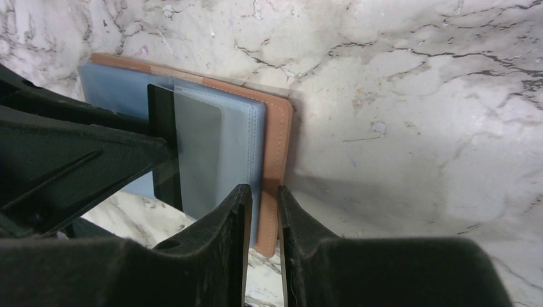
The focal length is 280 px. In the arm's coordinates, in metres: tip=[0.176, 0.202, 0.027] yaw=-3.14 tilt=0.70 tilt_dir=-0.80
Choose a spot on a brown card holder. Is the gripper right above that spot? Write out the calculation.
Brown card holder: pixel (278, 105)
Where the gripper would land: (268, 186)
Error right in the picture ≈ 0.005 m
Error up in the picture ≈ 0.045 m
Picture right, in the arm's axes = (cos(yaw), sin(yaw)) = (cos(-3.14), sin(-3.14)) = (-1.000, -0.002)
Picture up, in the arm's axes = (-sin(yaw), cos(yaw)) = (0.002, -1.000)
Move = error right * picture right + error up * picture up = 0.005 * (-1.000, -0.002) + 0.045 * (0.002, -1.000) = (-0.005, -0.045) m
New position = tip + move = (0.176, 0.202) + (-0.005, -0.045) = (0.171, 0.157) m
Distance to move = sqrt((-0.005)^2 + (-0.045)^2) = 0.045 m
Lined up (within 0.02 m)? 0.045 >= 0.02, so no
